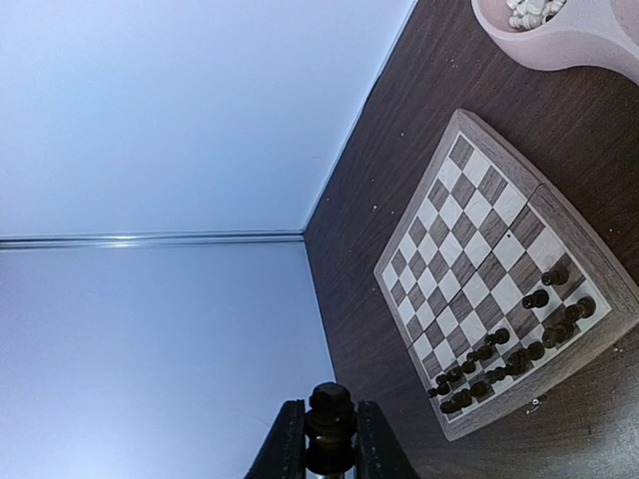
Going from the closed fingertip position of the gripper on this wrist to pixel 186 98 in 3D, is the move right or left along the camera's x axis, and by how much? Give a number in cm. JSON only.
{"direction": "left", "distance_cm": 25.1}

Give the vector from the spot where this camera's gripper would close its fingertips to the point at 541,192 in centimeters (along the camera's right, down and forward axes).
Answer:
(18.6, -9.3, 15.9)

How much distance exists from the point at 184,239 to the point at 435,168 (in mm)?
720

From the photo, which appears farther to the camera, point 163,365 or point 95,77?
point 163,365

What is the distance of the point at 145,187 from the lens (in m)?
0.70

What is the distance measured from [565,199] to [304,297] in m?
0.73

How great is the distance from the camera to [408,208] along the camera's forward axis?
444 mm

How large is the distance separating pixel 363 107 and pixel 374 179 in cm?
14.6

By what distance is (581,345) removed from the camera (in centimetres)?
21.0

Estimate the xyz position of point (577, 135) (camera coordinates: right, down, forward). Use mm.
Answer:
(222, -89, 231)

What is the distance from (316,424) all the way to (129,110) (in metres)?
0.64

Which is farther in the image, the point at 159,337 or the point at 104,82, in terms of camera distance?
the point at 159,337

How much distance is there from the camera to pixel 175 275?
32.54 inches

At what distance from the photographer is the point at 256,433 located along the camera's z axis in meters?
0.68

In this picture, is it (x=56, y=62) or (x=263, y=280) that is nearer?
(x=56, y=62)

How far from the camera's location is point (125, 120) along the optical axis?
540 millimetres

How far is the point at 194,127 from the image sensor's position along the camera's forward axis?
0.60 m

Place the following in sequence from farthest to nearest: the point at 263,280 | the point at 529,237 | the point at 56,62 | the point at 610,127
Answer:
the point at 263,280 > the point at 56,62 > the point at 529,237 > the point at 610,127

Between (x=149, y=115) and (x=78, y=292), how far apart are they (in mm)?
507

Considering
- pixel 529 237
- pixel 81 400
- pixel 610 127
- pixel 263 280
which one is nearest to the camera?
pixel 610 127

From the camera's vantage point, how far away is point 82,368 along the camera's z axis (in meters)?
0.61

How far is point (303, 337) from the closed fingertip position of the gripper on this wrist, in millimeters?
764

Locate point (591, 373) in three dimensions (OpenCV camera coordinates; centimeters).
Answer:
(23.3, 12.0, 21.5)

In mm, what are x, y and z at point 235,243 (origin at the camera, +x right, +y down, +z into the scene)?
(-252, 21, 935)

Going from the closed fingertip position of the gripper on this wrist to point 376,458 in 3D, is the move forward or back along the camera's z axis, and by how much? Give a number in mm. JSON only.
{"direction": "back", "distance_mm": 30}

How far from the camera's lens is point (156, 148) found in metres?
0.62

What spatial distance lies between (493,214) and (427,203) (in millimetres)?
108
